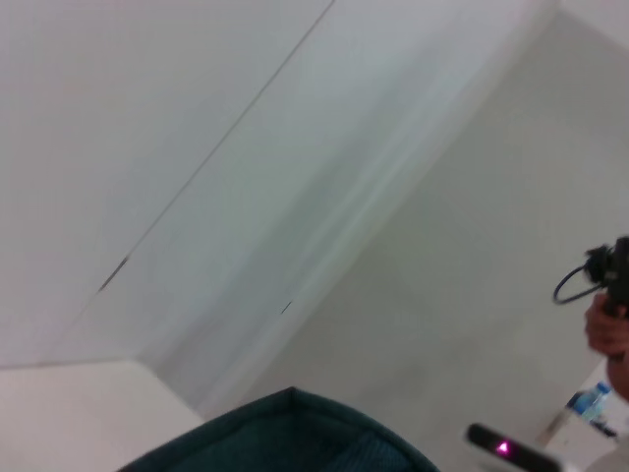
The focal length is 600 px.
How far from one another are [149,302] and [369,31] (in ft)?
1.365

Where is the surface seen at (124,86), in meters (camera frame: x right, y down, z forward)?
(-0.132, -0.110, 0.434)

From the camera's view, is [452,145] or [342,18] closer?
[342,18]

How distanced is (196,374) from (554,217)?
3.485 feet

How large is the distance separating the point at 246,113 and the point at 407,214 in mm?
1117

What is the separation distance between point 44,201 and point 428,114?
2.988ft

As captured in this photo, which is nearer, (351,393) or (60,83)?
(60,83)

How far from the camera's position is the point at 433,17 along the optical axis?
852 millimetres

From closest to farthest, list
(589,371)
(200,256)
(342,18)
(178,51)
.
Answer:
(178,51) < (342,18) < (200,256) < (589,371)

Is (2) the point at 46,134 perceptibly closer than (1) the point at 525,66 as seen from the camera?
Yes

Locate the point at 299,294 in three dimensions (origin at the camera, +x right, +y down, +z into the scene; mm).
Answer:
(-21, 127, 1366)

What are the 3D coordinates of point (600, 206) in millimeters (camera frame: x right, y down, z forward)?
(785, -86, 1623)

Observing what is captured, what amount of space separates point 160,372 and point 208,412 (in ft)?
1.693

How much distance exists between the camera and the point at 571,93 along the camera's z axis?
5.409 feet

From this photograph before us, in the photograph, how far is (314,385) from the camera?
5.417 ft

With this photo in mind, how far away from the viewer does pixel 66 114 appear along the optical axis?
408 mm

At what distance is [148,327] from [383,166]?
1.981ft

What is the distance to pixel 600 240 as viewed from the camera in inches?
63.69

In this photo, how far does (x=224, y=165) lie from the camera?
2.108 feet

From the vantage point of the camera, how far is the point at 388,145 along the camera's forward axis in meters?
1.112

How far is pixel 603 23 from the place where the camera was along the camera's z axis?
1624 millimetres

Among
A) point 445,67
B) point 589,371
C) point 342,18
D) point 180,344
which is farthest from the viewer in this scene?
point 589,371

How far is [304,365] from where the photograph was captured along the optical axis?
65.17 inches
